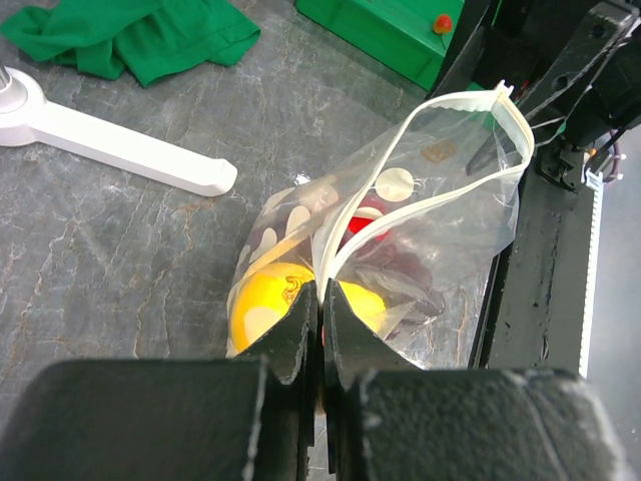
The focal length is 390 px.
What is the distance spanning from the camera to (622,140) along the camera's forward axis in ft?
2.044

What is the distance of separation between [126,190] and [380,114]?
11.40 inches

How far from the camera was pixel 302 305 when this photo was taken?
12.2 cm

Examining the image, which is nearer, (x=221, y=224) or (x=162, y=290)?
(x=162, y=290)

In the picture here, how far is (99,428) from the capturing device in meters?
0.032

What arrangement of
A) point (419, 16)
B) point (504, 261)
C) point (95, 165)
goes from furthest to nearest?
point (419, 16)
point (504, 261)
point (95, 165)

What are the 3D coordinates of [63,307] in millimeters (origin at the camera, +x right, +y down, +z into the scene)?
(-197, 49, 292)

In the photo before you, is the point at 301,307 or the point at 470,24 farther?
the point at 470,24

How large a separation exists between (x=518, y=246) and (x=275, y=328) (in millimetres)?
440

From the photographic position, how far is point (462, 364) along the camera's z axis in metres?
0.390

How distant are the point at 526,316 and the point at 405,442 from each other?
0.464 meters

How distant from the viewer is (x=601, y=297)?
0.486 m

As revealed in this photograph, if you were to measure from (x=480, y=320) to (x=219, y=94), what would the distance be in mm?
360

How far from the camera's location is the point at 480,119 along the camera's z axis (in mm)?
227

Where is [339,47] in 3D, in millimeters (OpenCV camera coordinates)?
(16, -240, 481)

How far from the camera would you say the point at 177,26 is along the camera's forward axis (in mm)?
384

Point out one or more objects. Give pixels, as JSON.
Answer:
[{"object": "zipper", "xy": [463, 97]}]

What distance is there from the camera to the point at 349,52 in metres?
0.484
